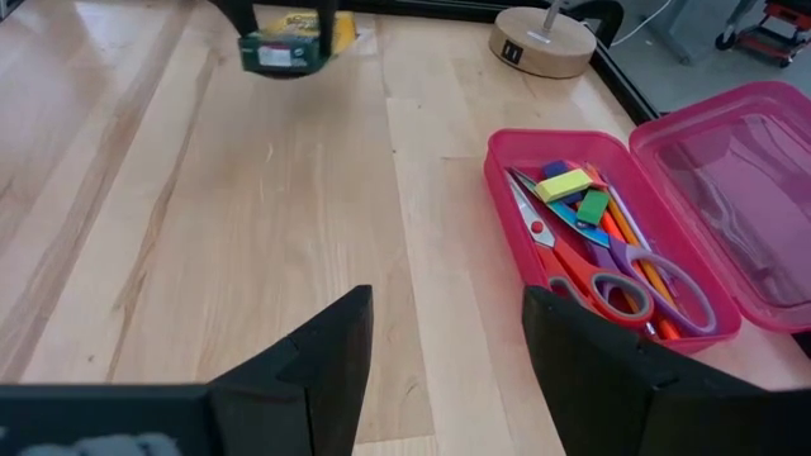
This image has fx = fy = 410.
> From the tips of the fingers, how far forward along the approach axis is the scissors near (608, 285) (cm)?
17.9 centimeters
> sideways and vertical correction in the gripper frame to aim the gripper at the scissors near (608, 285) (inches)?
Right 5.6 inches, down 3.6 inches
